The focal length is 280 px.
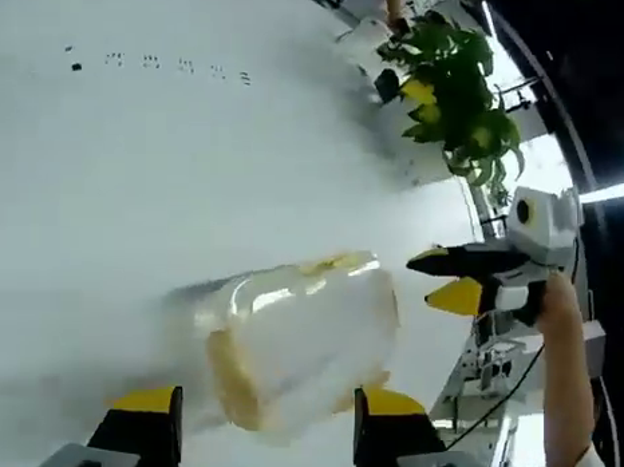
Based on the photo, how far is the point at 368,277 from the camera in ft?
0.79

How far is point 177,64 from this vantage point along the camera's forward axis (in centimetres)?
24.8

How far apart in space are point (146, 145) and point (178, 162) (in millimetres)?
33

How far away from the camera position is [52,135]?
0.14 m

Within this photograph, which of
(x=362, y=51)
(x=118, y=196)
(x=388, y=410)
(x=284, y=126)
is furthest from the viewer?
(x=362, y=51)

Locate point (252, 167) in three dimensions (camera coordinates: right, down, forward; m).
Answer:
(-0.060, -0.068, 0.282)

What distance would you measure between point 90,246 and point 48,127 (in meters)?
0.11

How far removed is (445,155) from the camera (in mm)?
528

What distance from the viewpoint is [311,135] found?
0.38m

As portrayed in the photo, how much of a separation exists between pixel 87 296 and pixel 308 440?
24.4 centimetres

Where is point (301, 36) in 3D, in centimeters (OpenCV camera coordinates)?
(-0.4, -43.1, 51.2)

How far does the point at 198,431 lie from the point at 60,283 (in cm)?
14.8

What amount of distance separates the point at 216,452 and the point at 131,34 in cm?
42.9

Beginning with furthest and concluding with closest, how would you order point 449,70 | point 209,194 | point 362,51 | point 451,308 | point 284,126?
point 362,51, point 449,70, point 284,126, point 209,194, point 451,308

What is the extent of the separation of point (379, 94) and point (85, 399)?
83.7 cm

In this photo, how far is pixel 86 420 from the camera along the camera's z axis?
0.11 m

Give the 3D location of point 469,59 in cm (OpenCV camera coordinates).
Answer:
(28.9, -30.8, 37.2)

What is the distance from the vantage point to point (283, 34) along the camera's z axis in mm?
452

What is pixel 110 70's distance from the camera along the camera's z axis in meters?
0.19

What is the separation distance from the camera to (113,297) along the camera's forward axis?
0.498 feet

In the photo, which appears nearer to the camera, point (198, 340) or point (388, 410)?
point (388, 410)

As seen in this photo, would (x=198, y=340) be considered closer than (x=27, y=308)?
No

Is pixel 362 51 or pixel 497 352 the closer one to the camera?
pixel 362 51
